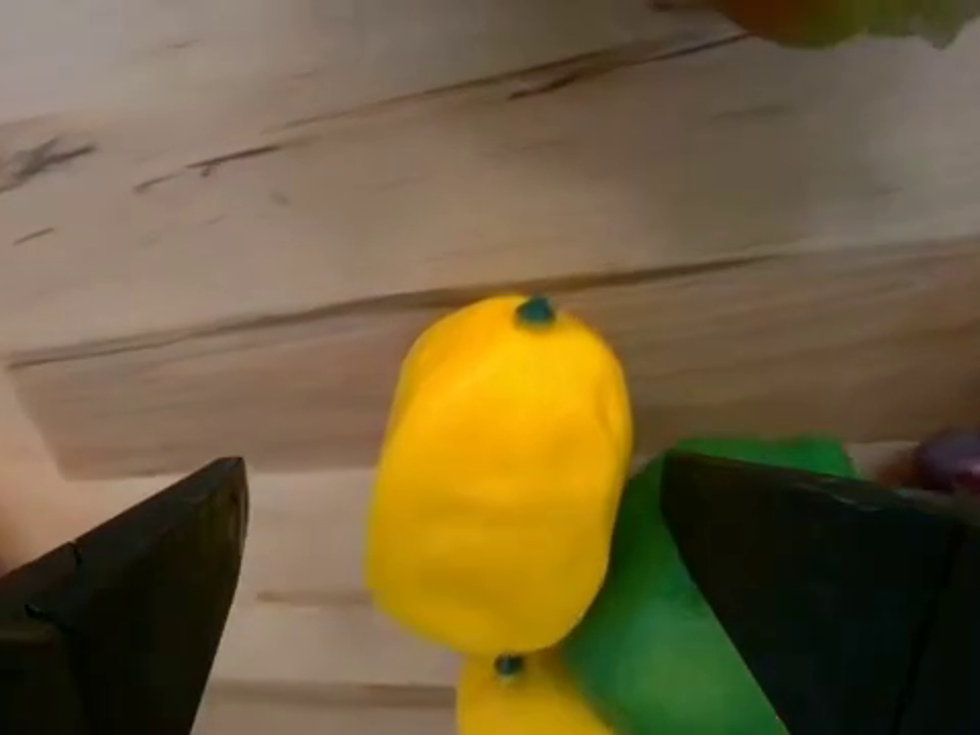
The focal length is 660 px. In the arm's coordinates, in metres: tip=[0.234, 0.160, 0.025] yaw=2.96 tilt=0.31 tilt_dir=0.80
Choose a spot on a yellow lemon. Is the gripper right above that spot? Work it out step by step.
Yellow lemon: at (509, 442)
Where the gripper would land: (462, 480)
Offset right in the image ~ 0.006 m
Offset up in the image ~ 0.012 m
Image right, in the arm's axes = (cos(yaw), sin(yaw)) = (cos(2.96), sin(2.96)) = (-0.984, 0.181)
Image up, in the arm's axes = (-sin(yaw), cos(yaw)) = (-0.181, -0.984)
Move = offset right * image right + offset up * image up = 0.006 * (-0.984, 0.181) + 0.012 * (-0.181, -0.984) = (-0.008, -0.011) m
New position = tip + move = (0.234, 0.160) + (-0.008, -0.011) = (0.226, 0.149) m
Distance to move = sqrt((-0.008)**2 + (-0.011)**2) = 0.014 m
Lined up (within 0.02 m)? 0.014 < 0.02, so yes
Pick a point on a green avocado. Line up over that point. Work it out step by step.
Green avocado: at (654, 662)
Where the gripper would land: (462, 480)
Offset right in the image ~ 0.034 m
Offset up in the image ~ -0.027 m
Image right, in the arm's axes = (cos(yaw), sin(yaw)) = (cos(2.96), sin(2.96)) = (-0.984, 0.181)
Image up, in the arm's axes = (-sin(yaw), cos(yaw)) = (-0.181, -0.984)
Move = offset right * image right + offset up * image up = 0.034 * (-0.984, 0.181) + (-0.027) * (-0.181, -0.984) = (-0.029, 0.033) m
New position = tip + move = (0.234, 0.160) + (-0.029, 0.033) = (0.205, 0.193) m
Distance to move = sqrt((-0.029)**2 + 0.033**2) = 0.044 m
Already lined up (within 0.02 m)? 0.044 >= 0.02, so no
